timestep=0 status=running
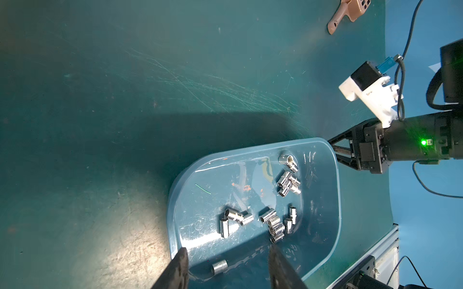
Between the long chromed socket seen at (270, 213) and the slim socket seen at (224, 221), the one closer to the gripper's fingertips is the slim socket.
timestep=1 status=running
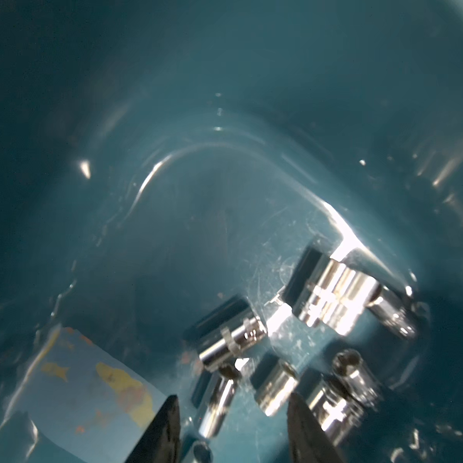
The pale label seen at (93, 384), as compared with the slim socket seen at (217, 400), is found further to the left in the image.
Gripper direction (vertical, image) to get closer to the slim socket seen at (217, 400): down.
